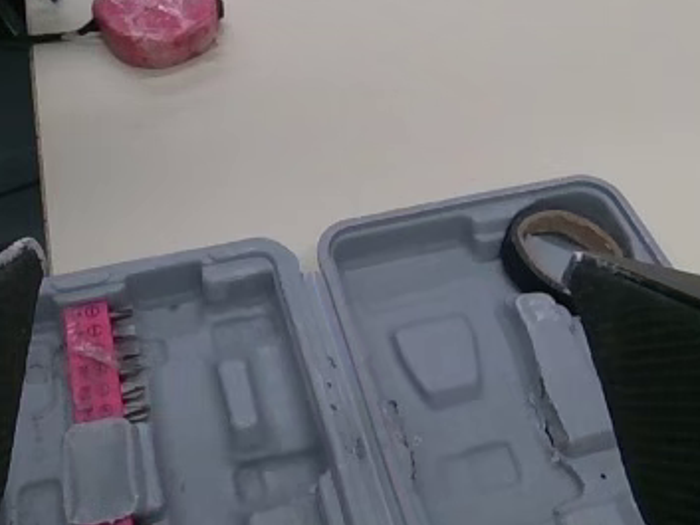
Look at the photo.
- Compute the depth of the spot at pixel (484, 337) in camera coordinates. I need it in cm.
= 28.4
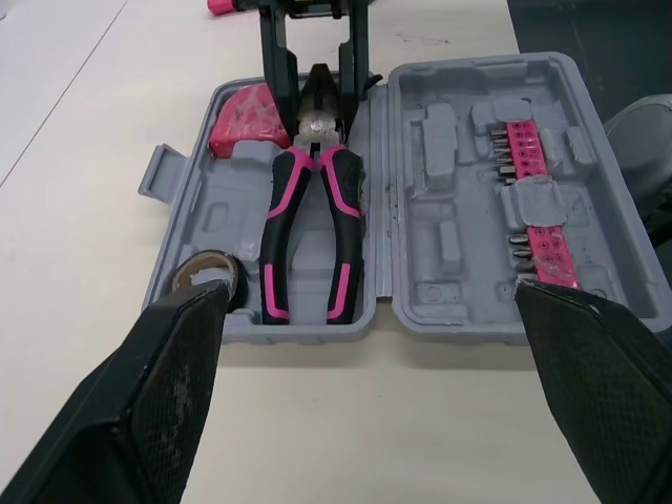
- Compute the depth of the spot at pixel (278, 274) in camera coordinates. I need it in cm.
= 21.1
